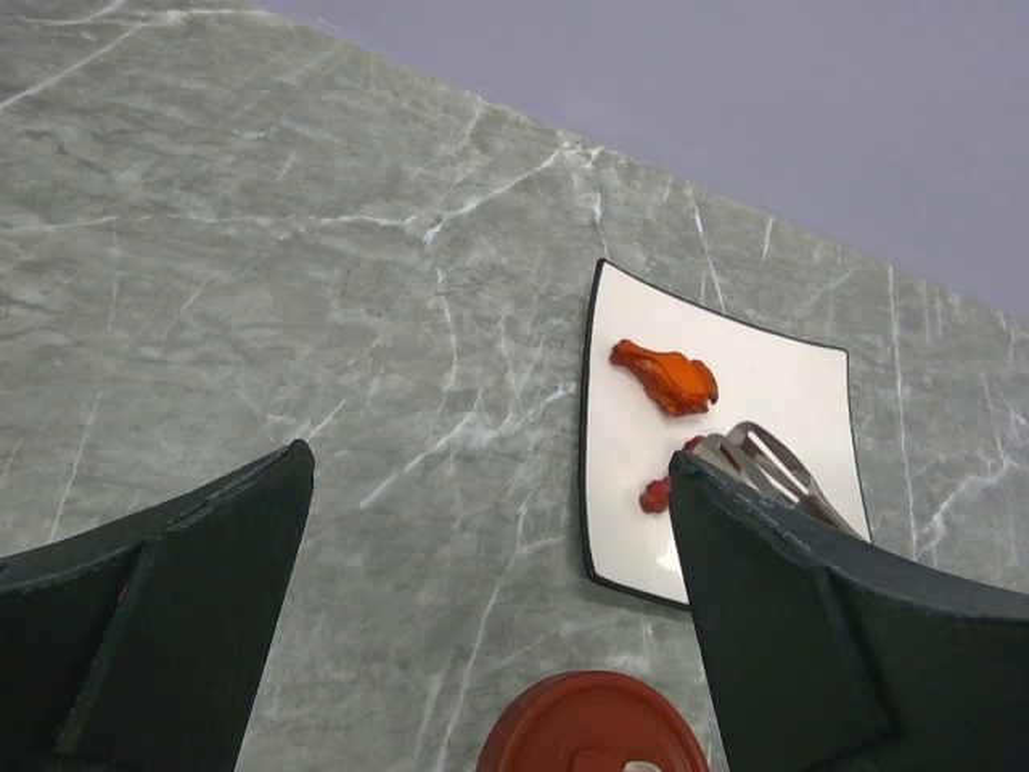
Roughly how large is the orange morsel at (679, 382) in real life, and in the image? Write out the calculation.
Physical size ≈ 5.7 cm
Endpoints: (641, 346), (708, 409)
Size in the image = √((708 - 641)² + (409 - 346)²) = 92 px
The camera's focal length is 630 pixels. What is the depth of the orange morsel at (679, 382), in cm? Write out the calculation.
Depth = focal length × physical size / size in the image = 630 × 5.7 / 92 = 39.0 cm
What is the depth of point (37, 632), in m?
0.066
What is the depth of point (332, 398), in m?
0.324
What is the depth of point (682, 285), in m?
0.476
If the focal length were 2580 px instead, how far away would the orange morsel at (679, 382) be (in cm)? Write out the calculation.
Depth = focal length × physical size / size in the image = 2580 × 5.7 / 92 = 159.8 cm
